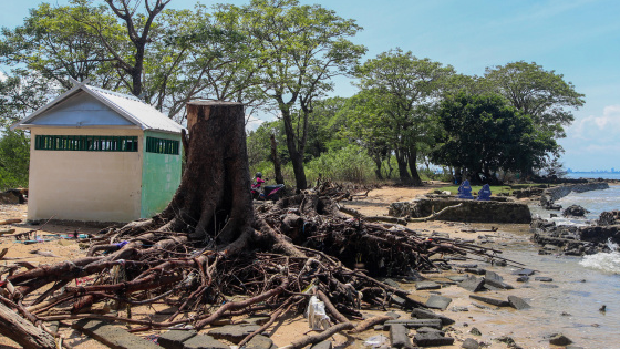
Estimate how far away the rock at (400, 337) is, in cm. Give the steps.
Opposite edges: (400, 323), (400, 348)
Real span ≈ 27.7 cm
Apparent span = 348 - 323 = 25 px
Focal length ≈ 480 px
Depth = focal length * real span / apparent span = 480 * 27.7 / 25 = 531.8 cm
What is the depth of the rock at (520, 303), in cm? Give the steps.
Opposite edges: (507, 298), (530, 307)
Real span ≈ 38.9 cm
Apparent span = sqrt((530 - 507)^2 + (307 - 298)^2) = 25 px
Depth = focal length * real span / apparent span = 480 * 38.9 / 25 = 746.9 cm
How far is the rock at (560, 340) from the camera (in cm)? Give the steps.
Opposite edges: (548, 341), (572, 341)
Real span ≈ 28.8 cm
Apparent span = 572 - 548 = 24 px
Depth = focal length * real span / apparent span = 480 * 28.8 / 24 = 576.0 cm
